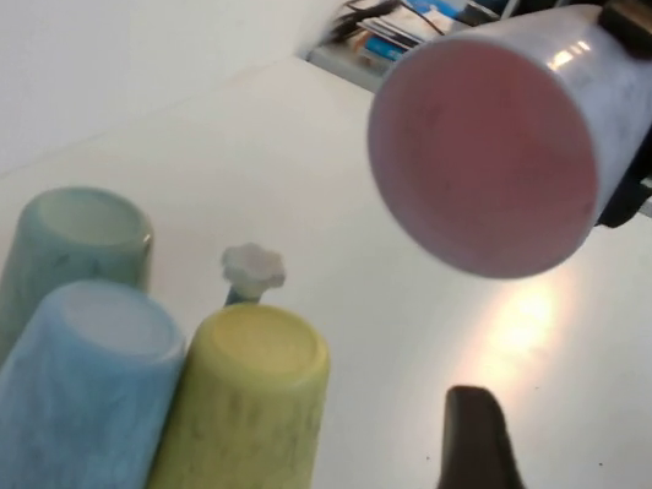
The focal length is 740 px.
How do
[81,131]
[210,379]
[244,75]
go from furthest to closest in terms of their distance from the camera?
[244,75], [81,131], [210,379]

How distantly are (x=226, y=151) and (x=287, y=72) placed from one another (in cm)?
34.2

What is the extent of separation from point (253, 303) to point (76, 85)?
0.390 metres

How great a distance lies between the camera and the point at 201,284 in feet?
1.965

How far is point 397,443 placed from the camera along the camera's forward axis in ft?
1.647

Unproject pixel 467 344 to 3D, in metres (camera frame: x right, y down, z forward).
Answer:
(0.121, 0.086, 0.630)

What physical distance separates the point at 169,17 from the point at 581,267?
517 mm

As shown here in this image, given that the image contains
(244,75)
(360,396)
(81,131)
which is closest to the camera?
(360,396)

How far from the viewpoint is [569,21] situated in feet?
0.809

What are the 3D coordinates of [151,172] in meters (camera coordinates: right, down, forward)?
(-0.172, -0.071, 0.737)

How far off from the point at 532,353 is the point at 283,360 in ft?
1.304

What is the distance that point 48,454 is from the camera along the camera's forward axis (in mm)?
289

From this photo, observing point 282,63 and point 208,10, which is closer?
point 208,10

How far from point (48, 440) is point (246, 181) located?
0.510m

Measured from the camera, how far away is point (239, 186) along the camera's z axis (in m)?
0.762

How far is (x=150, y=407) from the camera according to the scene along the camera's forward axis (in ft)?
0.948

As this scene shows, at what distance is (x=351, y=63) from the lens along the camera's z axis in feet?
4.265

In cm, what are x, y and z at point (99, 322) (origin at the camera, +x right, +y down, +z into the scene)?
(-9.3, 3.2, 30.7)

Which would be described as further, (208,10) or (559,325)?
(208,10)

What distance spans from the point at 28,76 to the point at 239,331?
0.381 m

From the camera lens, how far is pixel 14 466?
0.969ft

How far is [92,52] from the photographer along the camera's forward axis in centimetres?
66.1

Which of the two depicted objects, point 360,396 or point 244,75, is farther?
point 244,75
